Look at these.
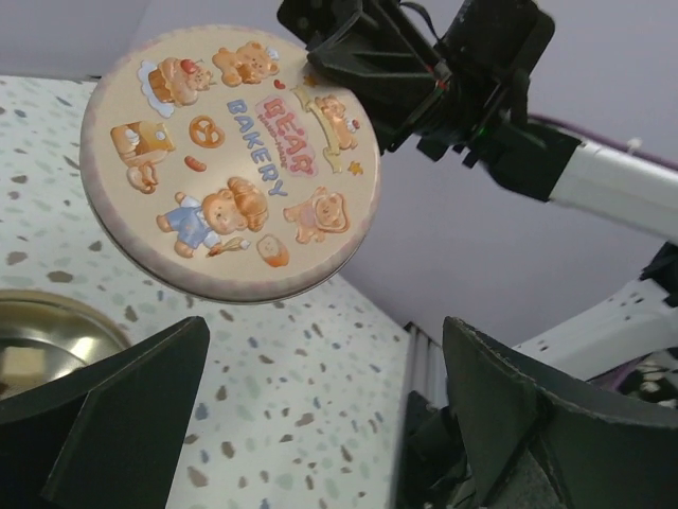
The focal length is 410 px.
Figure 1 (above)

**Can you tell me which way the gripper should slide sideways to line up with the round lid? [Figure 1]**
left

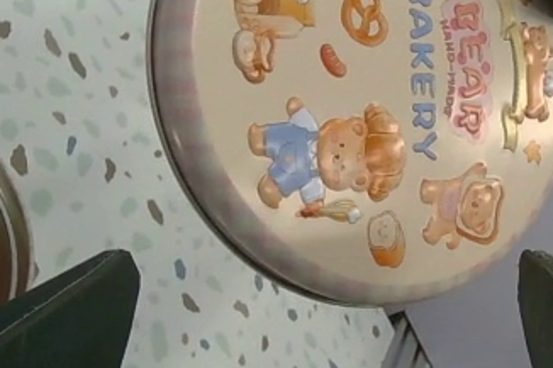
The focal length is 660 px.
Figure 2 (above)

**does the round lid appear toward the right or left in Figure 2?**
right

